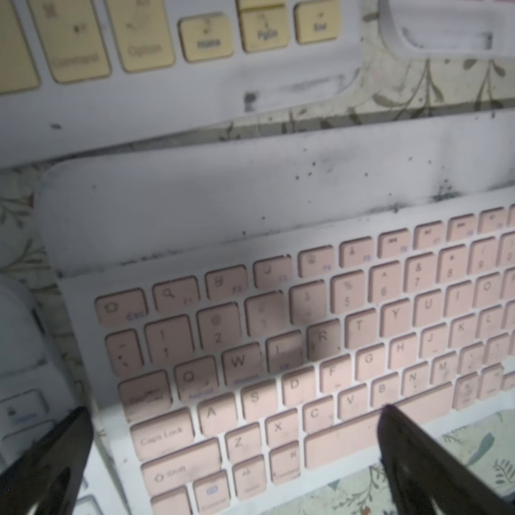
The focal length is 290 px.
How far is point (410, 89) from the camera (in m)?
0.10
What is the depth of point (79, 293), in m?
0.09
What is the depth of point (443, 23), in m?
0.09
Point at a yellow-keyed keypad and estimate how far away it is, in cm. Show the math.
Location: (66, 18)
Edge pixels: (42, 46), (99, 28)
Apparent span = sqrt((99 - 42)**2 + (46 - 28)**2) = 60 px
Physical span ~ 1.4 cm
Depth = focal length * physical span / apparent span = 290 * 1.4 / 60 = 6.8 cm
